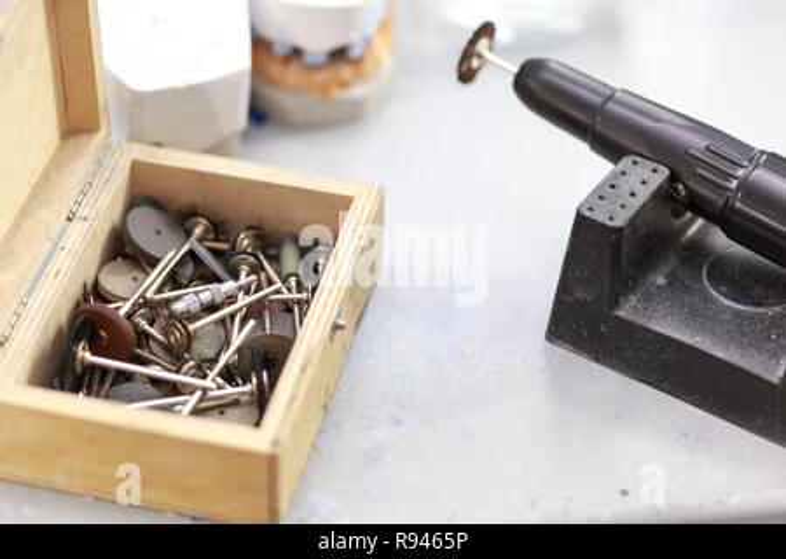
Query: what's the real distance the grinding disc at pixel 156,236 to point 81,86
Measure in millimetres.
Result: About 40 mm.
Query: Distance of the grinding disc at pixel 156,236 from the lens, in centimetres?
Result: About 41.7 cm.
